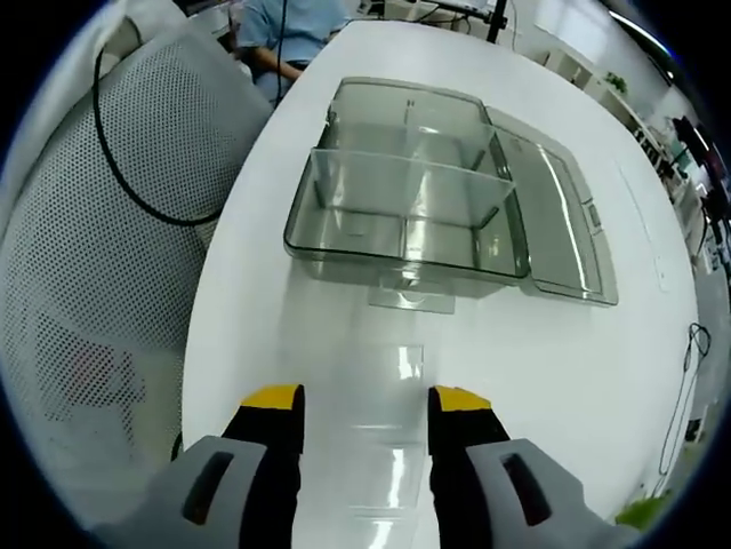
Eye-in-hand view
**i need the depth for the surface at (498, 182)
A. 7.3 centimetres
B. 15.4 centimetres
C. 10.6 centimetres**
C

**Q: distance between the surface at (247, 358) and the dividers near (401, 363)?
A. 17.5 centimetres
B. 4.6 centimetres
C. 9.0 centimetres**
C

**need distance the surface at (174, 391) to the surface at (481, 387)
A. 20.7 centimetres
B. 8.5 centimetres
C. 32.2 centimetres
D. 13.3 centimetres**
A

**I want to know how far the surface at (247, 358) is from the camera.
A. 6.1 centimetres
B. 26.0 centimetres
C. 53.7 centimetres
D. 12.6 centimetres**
D

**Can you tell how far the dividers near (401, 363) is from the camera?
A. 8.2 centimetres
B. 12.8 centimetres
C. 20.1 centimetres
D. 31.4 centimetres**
B

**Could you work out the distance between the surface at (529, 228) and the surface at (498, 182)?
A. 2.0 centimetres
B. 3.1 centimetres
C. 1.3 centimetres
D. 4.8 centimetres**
D

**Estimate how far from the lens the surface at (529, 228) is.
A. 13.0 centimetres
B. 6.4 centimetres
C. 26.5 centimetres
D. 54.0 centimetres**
A

